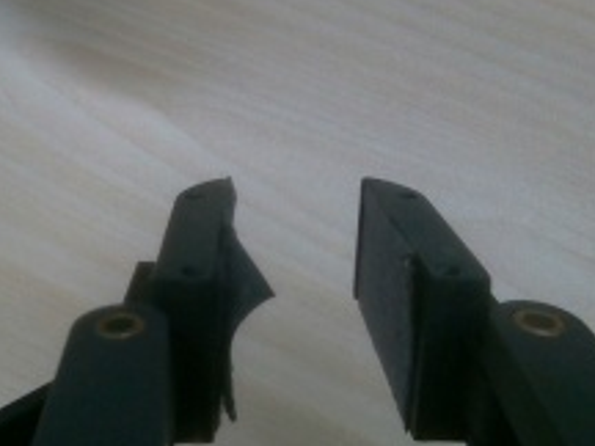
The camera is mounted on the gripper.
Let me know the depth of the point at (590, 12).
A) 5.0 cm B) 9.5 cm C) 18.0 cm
C) 18.0 cm
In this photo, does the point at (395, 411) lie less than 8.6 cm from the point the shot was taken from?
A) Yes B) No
B) No
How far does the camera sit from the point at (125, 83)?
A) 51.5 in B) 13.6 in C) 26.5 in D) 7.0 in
D) 7.0 in
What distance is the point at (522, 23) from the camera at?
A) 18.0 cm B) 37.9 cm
A) 18.0 cm
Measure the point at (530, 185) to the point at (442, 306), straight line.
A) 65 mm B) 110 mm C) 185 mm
B) 110 mm
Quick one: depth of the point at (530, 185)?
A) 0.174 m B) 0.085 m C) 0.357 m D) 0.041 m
A) 0.174 m
